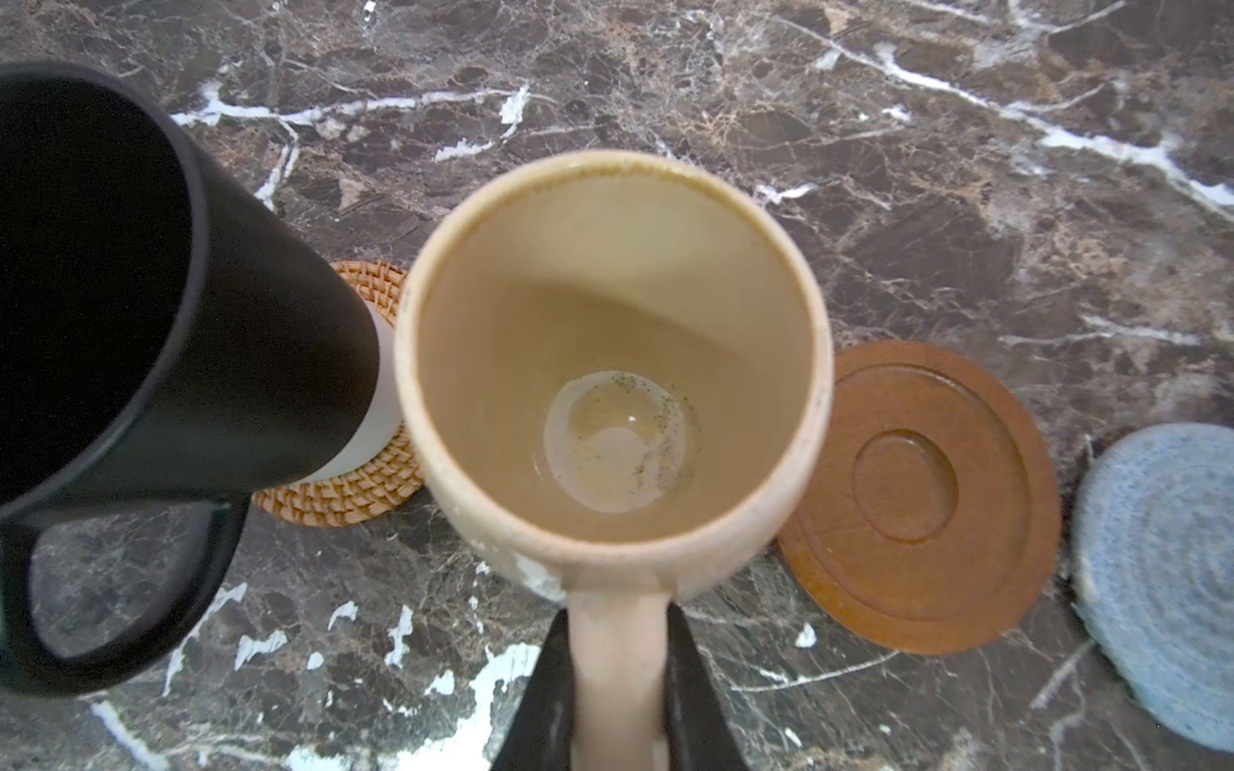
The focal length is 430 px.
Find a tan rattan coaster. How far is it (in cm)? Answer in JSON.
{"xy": [336, 502], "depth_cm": 17.3}
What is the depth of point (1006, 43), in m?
0.21
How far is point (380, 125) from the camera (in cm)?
21.1
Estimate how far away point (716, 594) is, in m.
0.17
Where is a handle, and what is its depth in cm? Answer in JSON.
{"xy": [619, 624], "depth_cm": 7.7}
